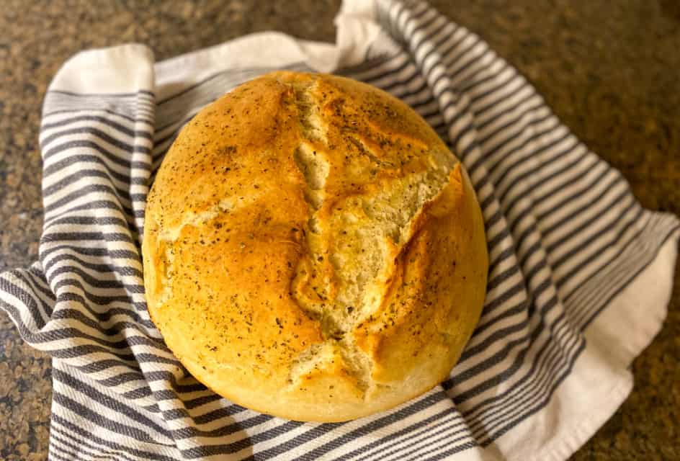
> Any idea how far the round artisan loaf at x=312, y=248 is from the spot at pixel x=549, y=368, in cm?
Approximately 24.8 cm
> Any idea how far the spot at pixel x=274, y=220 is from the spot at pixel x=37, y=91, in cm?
Approximately 31.1 cm
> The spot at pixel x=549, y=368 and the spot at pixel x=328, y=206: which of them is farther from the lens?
The spot at pixel x=549, y=368
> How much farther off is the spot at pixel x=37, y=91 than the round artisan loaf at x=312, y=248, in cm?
Approximately 19.0 cm
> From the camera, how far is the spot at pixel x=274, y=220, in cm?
Approximately 50.3 cm
